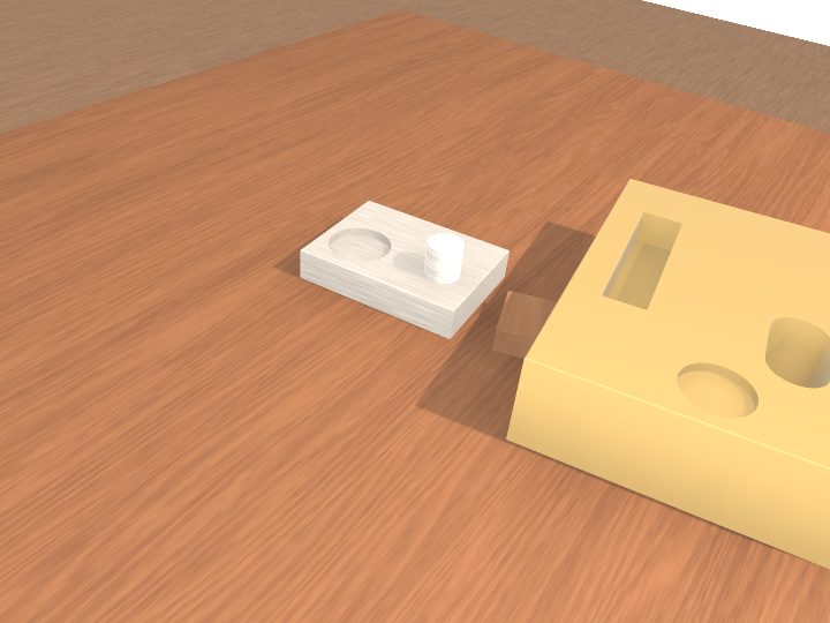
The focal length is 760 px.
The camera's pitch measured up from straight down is 53 deg.
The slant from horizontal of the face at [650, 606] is 0 deg.
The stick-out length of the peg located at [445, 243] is 1.7 cm.
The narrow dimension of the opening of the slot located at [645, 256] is 1.9 cm.
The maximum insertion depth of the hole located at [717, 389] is 0.4 cm.
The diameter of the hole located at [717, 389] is 2.9 cm.
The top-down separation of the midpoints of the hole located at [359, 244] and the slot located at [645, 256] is 13.5 cm.
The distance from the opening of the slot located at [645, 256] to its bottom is 1.7 cm.
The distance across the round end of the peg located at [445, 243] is 1.8 cm.
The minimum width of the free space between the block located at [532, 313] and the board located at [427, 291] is 1.2 cm.
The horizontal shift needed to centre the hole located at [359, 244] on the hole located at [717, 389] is 18.3 cm.
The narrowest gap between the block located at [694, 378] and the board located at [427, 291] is 4.2 cm.
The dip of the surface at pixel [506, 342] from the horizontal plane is 90 deg.
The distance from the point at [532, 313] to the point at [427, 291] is 5.0 cm.
